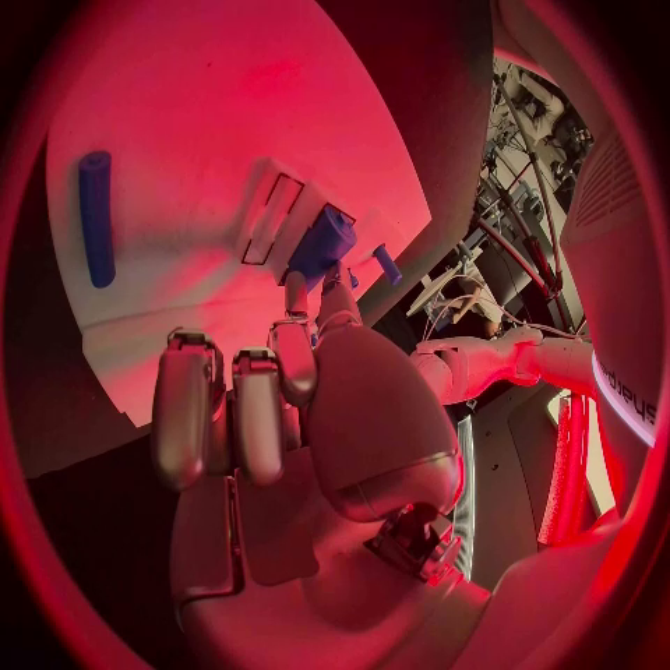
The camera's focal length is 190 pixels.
How far does the camera sit from the blue block seen at <323, 244>, in cm? Roughly is fine.
Answer:
~12 centimeters
Say which is nearer to the lens: pixel <485, 261> or pixel <263, 189>.
Answer:
pixel <263, 189>
How far would I have to move to get from pixel <485, 261> to the blue block seen at <323, 244> in a straight line, in cm? Roughly is fine.
Answer:
~157 centimeters
how far pixel <425, 177> from pixel <334, 161>
Give it in cm. Roughly is fine.
Answer:
~14 centimeters
What depth does the camera see pixel <281, 183> at, in cm? Roughly is fine.
Answer:
~9 centimeters
